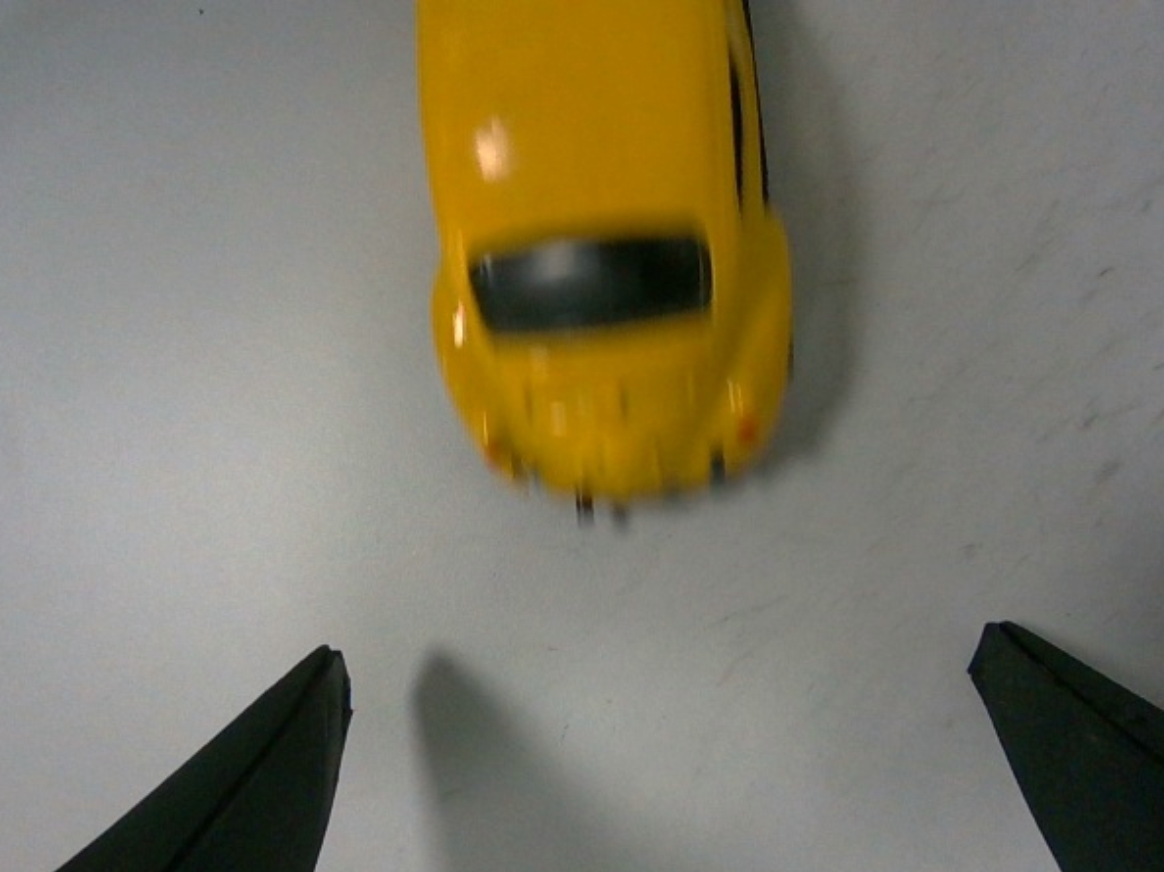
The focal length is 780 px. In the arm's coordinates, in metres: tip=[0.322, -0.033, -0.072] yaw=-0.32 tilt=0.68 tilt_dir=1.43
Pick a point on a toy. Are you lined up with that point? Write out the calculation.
Toy: at (606, 238)
Spot straight below the gripper: (631, 649)
Offset right in the image ≈ -0.001 m
Offset up in the image ≈ 0.044 m
Image right, in the arm's axes = (cos(yaw), sin(yaw)) = (cos(-0.32), sin(-0.32)) = (0.949, -0.315)
Image up, in the arm's axes = (-sin(yaw), cos(yaw)) = (0.315, 0.949)
Move = offset right × image right + offset up × image up = -0.001 × (0.949, -0.315) + 0.044 × (0.315, 0.949) = (0.013, 0.042) m
New position = tip + move = (0.322, -0.033) + (0.013, 0.042) = (0.335, 0.009) m
Distance to move = √(0.013² + 0.042²) = 0.044 m
Lined up (within 0.02 m)? 0.044 ≥ 0.02, so no
